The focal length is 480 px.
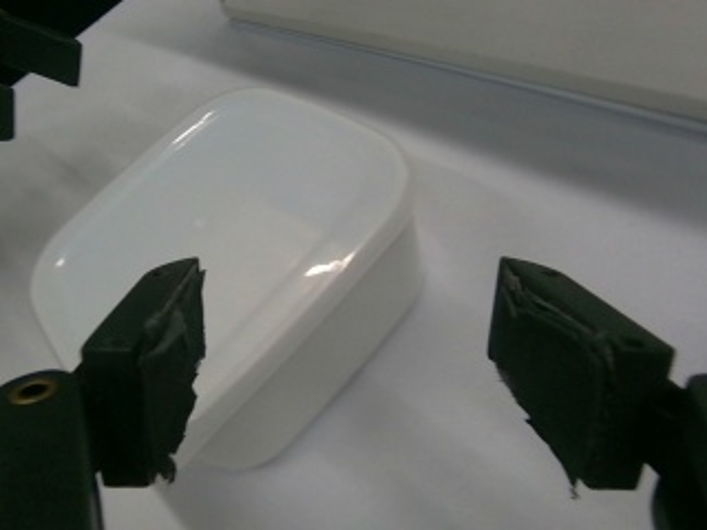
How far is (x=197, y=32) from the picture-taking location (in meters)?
0.370

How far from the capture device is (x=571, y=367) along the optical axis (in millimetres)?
76

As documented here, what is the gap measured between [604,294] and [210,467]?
15.9 cm

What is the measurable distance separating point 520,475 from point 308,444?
0.237 feet

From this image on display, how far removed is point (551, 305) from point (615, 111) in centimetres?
17.7

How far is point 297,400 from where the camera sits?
0.614 feet

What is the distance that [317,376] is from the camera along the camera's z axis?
0.627ft

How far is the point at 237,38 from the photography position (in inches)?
13.72

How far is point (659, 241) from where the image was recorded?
0.186m

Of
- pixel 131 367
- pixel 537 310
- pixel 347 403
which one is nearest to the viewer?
pixel 131 367

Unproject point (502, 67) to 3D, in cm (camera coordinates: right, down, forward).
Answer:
(7.2, -9.6, 24.1)

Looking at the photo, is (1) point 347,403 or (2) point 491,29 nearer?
(1) point 347,403

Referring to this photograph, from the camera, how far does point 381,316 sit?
198 millimetres

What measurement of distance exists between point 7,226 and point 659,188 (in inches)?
14.36

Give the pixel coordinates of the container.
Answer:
[237, 241]

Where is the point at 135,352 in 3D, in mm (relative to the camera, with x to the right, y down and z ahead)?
(-30, 12, 63)

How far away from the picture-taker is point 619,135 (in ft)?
0.705

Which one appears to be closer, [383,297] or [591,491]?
[591,491]
